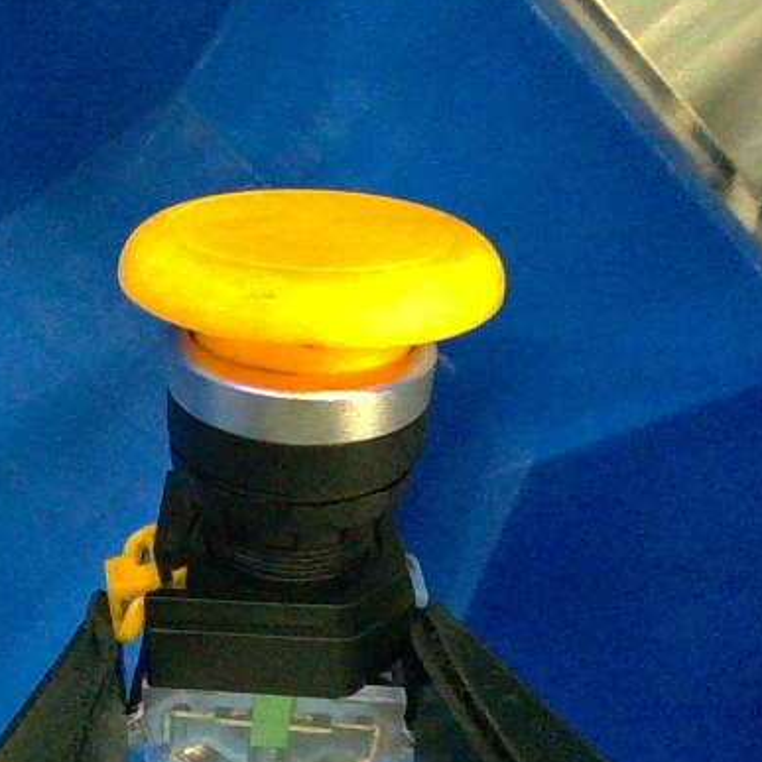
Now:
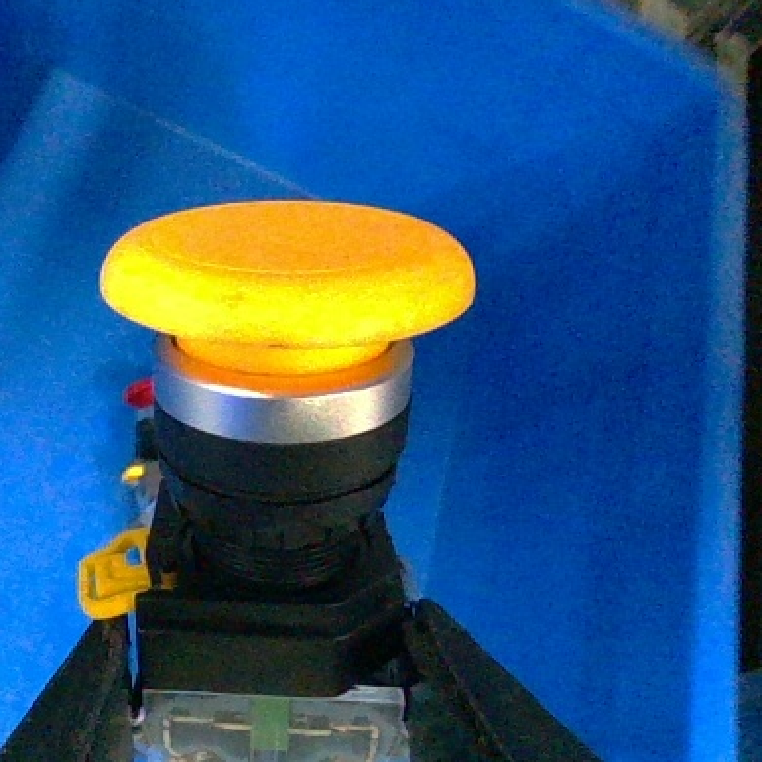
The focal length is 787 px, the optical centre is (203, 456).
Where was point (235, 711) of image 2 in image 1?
moved
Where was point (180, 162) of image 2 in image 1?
hidden
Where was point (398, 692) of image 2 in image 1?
on the gripper
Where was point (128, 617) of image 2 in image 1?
on the gripper
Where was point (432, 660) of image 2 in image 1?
on the gripper
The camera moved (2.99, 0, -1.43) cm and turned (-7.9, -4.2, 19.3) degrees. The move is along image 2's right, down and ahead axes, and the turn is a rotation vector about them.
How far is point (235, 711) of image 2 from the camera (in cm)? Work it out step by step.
In image 1: it moved, so can't triangulate
Estimated depth ≈ 9.3 cm
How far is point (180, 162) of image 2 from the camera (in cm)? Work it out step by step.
In image 1: hidden, so can't triangulate
Estimated depth ≈ 44.6 cm
